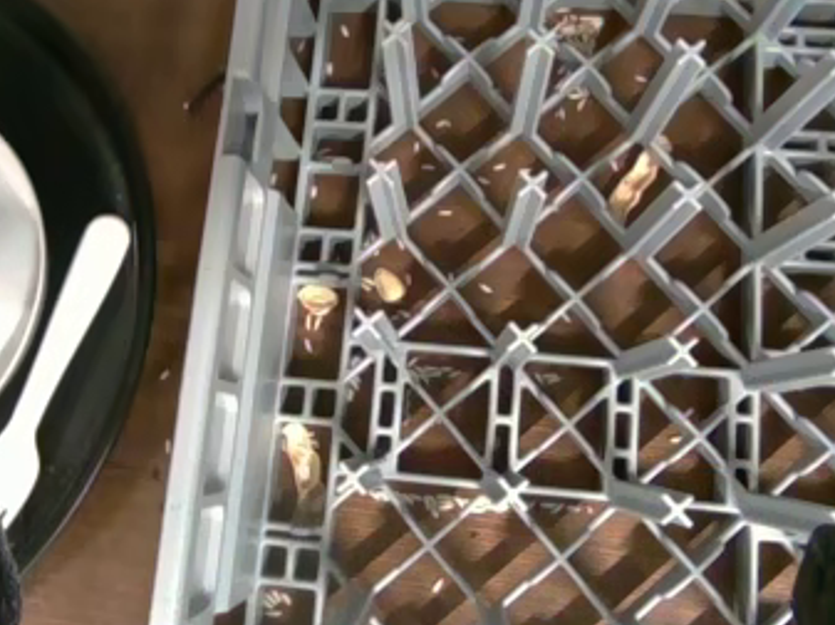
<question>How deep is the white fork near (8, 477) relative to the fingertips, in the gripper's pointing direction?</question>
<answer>Around 21.1 centimeters</answer>
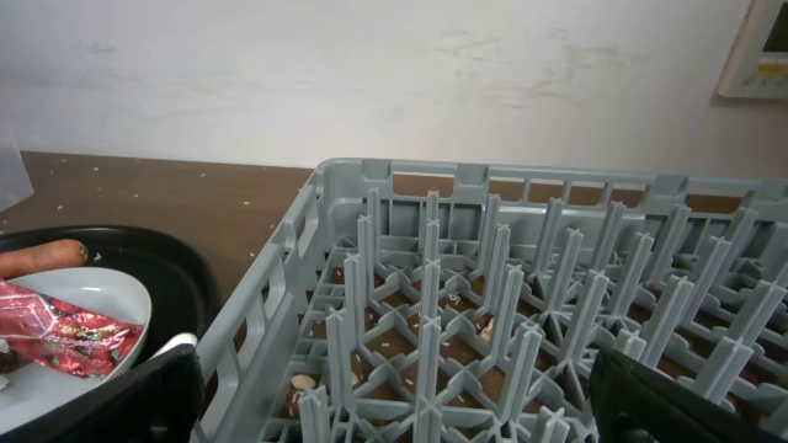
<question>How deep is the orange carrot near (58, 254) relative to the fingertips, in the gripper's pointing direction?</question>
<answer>Around 25.5 centimeters</answer>
